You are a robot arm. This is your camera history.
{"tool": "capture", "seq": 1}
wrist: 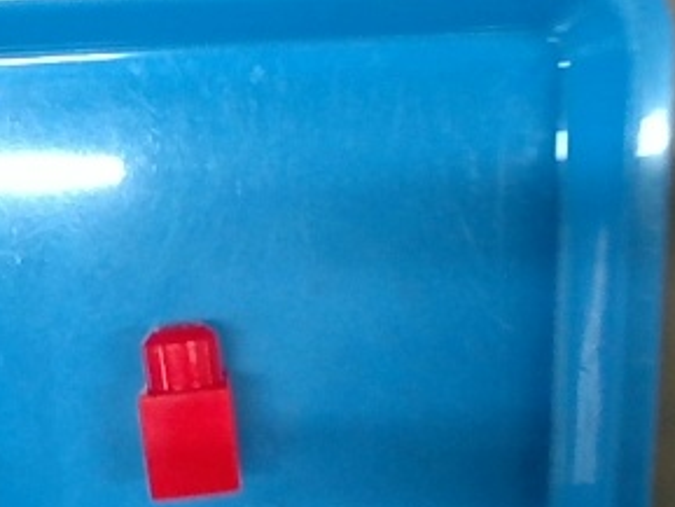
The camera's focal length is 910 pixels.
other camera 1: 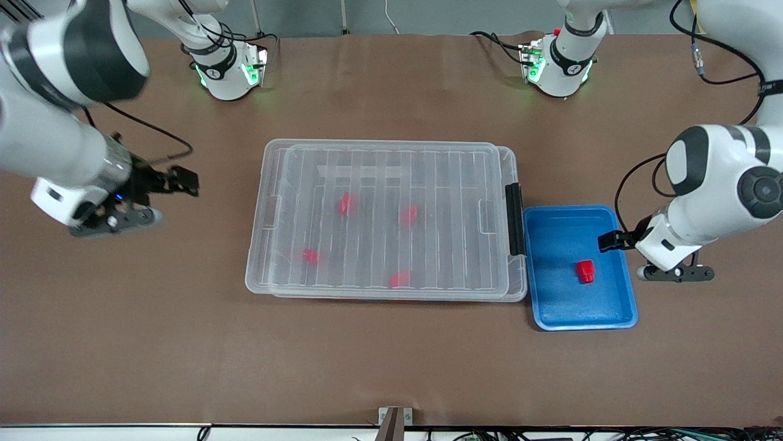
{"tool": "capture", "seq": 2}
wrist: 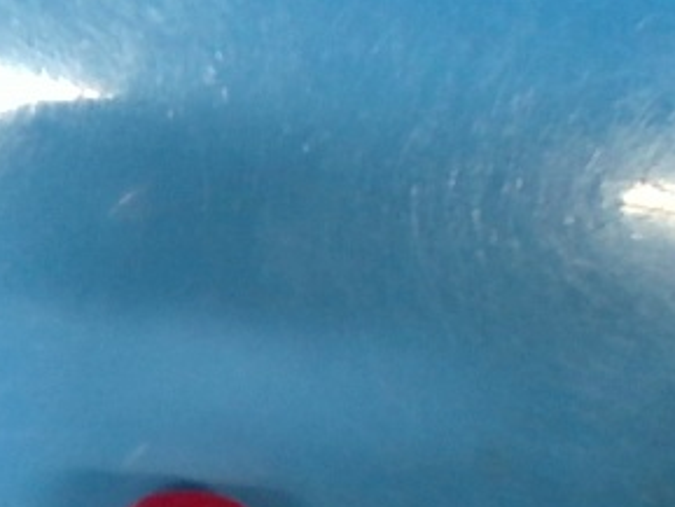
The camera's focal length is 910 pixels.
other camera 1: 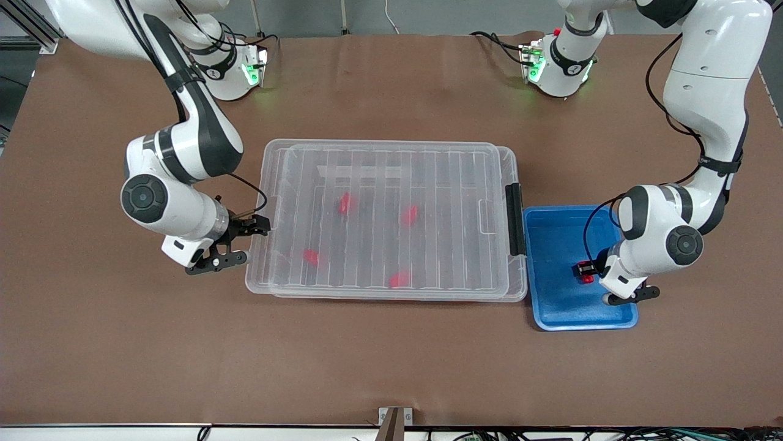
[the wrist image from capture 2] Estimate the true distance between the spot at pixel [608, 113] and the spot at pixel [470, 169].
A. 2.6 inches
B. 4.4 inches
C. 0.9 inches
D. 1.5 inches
C
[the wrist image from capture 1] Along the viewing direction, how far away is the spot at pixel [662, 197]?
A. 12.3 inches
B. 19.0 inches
A
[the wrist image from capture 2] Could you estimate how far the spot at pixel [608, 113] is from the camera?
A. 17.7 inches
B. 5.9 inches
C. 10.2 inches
B
